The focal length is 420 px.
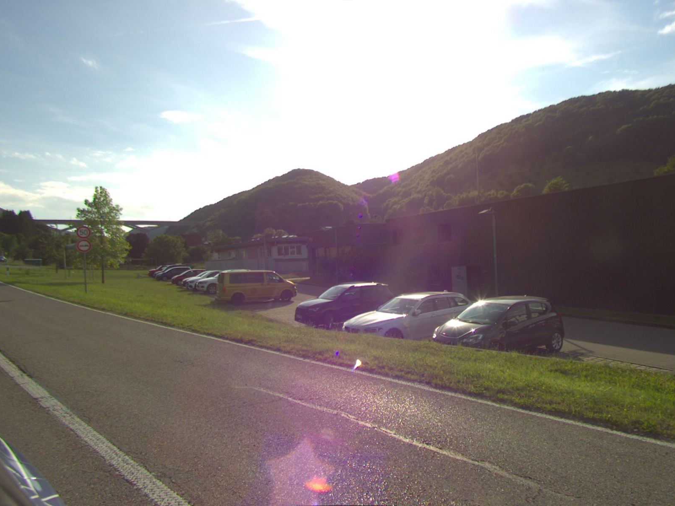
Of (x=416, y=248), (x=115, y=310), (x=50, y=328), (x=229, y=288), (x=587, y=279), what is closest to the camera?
(x=50, y=328)

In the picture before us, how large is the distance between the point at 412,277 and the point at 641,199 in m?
14.4

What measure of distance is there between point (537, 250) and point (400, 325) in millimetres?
13443

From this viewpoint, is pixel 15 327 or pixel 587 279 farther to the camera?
pixel 587 279

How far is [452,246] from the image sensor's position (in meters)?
27.0

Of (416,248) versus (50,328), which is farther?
(416,248)

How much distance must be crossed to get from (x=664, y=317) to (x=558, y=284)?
5145 mm

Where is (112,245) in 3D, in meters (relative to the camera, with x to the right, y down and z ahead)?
(-18.66, -0.59, 35.53)

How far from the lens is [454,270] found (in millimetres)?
25771

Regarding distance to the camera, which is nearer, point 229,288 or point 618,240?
point 618,240

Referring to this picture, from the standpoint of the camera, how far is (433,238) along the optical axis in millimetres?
28541

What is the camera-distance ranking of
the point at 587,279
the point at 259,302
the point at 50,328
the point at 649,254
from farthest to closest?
the point at 259,302, the point at 587,279, the point at 649,254, the point at 50,328

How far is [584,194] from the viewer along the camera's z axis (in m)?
19.5

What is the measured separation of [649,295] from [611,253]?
227 cm

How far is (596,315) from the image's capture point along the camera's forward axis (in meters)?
17.1

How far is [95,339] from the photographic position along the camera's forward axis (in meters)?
8.27

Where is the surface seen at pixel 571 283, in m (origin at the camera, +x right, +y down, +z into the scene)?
(11.56, 1.45, 20.41)

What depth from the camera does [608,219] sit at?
18.7 metres

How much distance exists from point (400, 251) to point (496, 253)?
10.9 meters

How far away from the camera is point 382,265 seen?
33.9 m

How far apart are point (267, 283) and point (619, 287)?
59.4ft

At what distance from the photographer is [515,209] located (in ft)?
74.9

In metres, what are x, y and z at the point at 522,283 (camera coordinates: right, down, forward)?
(10.10, 1.62, 22.68)
